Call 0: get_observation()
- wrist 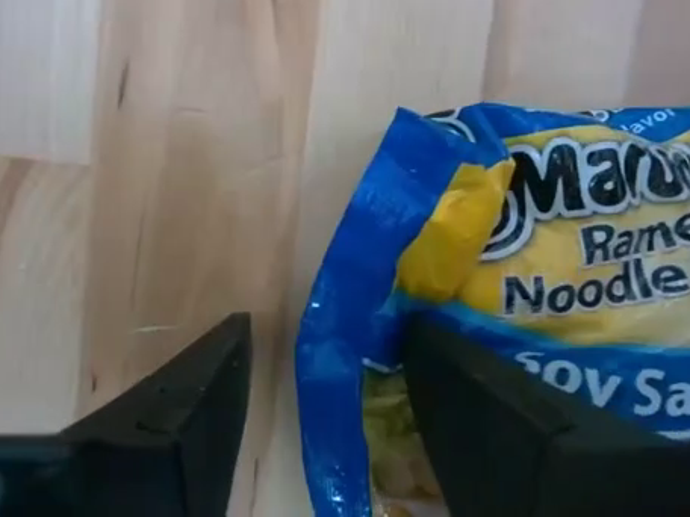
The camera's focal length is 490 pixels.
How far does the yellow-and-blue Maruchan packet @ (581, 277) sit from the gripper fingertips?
5.1 cm.
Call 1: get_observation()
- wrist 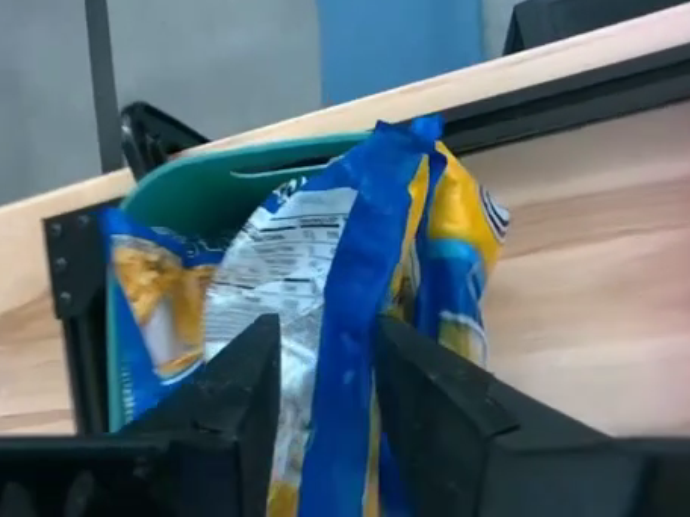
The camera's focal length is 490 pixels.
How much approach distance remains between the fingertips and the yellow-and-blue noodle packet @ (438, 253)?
3.2 cm.
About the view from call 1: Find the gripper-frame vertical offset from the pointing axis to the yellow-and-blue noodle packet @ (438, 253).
Up: 0.8 cm.
